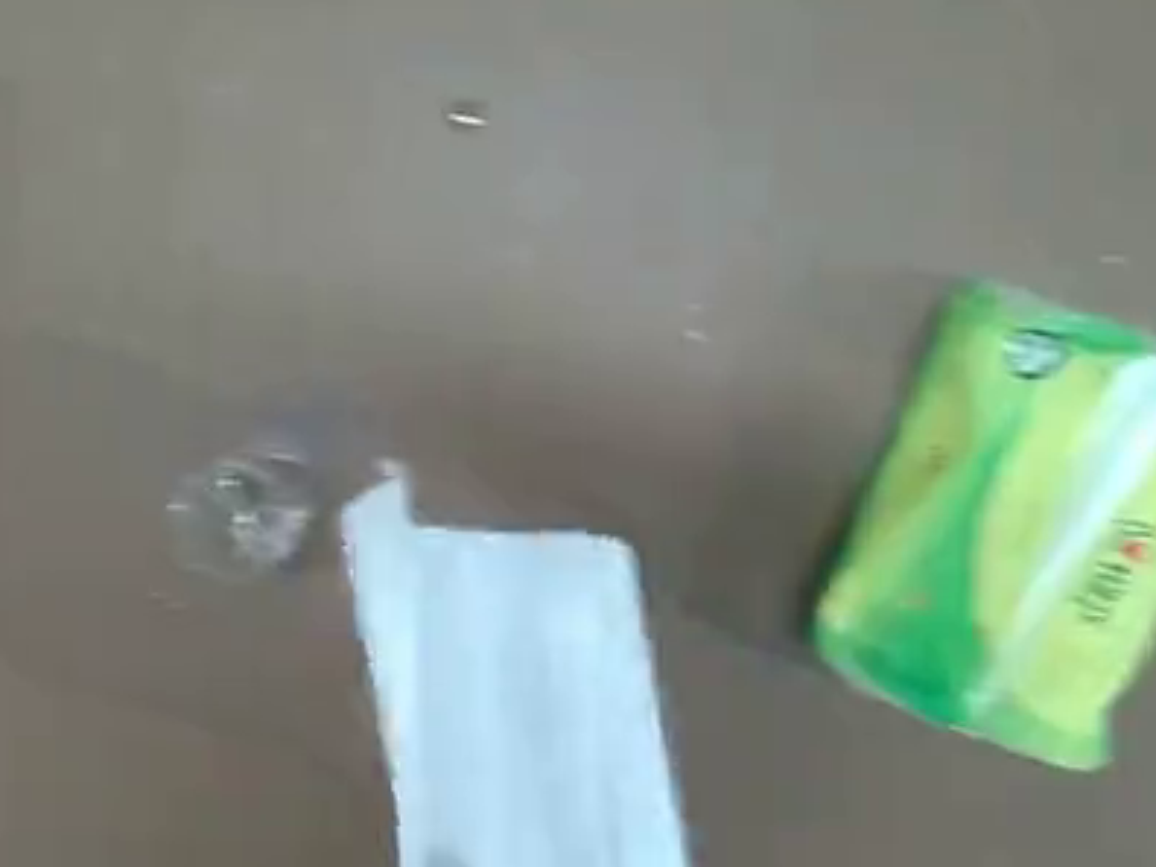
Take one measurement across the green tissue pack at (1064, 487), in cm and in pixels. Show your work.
Physical span ≈ 12.7 cm
Edge pixels: (963, 727), (1132, 330)
Span in pixels = sqrt((1132 - 963)^2 + (727 - 330)^2) = 431 px
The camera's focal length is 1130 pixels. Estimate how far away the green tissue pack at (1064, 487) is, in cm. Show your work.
Depth = focal length * physical span / span in pixels = 1130 * 12.7 / 431 = 33.3 cm
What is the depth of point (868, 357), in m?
0.381
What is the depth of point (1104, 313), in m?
0.372
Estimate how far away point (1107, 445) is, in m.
0.318
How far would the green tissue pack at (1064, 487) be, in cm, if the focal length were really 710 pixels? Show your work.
Depth = focal length * physical span / span in pixels = 710 * 12.7 / 431 = 20.9 cm
